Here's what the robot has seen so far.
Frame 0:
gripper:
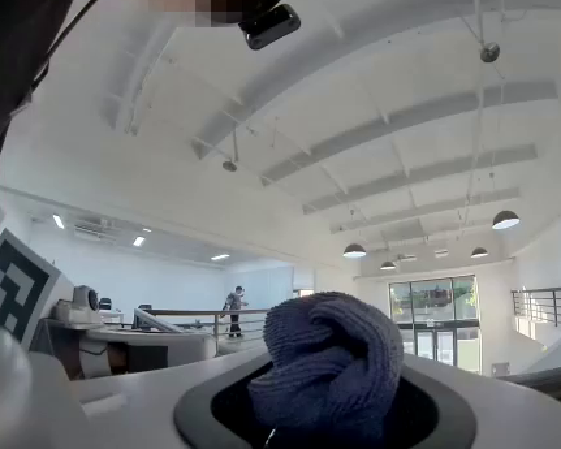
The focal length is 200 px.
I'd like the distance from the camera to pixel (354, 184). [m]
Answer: That's 3.22m.
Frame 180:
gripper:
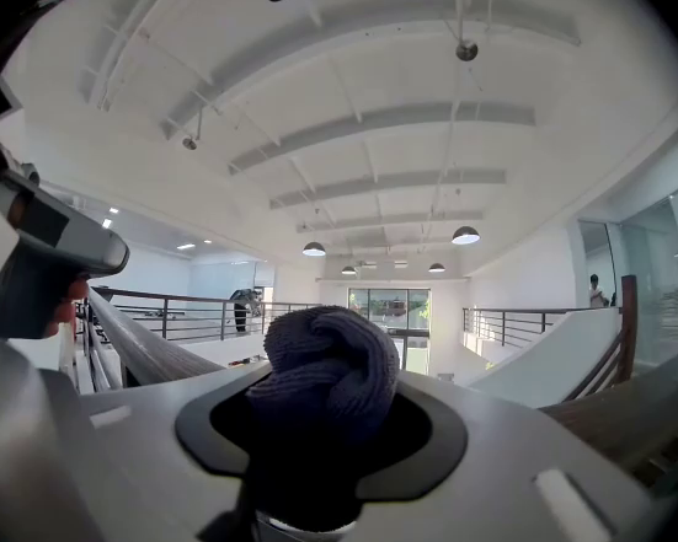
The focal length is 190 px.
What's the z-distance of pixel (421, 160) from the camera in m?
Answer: Roughly 2.36m from the viewpoint.
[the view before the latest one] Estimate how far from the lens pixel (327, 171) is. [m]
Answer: Maybe 2.95m.
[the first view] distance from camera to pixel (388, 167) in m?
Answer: 2.68m from the camera.
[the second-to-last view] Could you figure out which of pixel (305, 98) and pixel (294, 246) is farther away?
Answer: pixel (294, 246)
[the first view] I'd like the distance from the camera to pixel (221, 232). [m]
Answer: Roughly 2.89m.
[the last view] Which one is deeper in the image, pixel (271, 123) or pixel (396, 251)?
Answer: It would be pixel (396, 251).
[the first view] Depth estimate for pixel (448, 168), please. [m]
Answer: Its depth is about 2.22m.
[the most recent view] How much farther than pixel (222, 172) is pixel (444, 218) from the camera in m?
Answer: About 0.98m.
